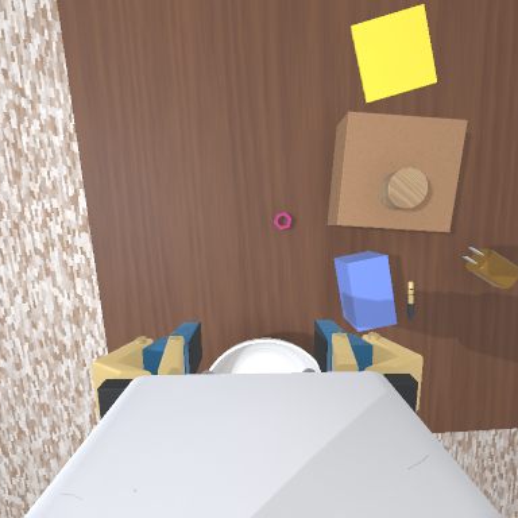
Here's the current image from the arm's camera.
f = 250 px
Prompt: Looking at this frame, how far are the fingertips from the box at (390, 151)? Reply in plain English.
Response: Distance from the fingertips to the box at (390, 151): 25.2 centimetres.

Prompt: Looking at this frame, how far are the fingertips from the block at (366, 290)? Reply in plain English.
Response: Distance from the fingertips to the block at (366, 290): 18.9 centimetres.

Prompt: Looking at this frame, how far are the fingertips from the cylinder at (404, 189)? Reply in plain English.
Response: Distance from the fingertips to the cylinder at (404, 189): 21.9 centimetres.

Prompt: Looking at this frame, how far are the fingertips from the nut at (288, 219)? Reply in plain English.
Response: Distance from the fingertips to the nut at (288, 219): 19.7 centimetres.

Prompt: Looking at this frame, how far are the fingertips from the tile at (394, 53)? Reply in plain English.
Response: Distance from the fingertips to the tile at (394, 53): 36.2 centimetres.

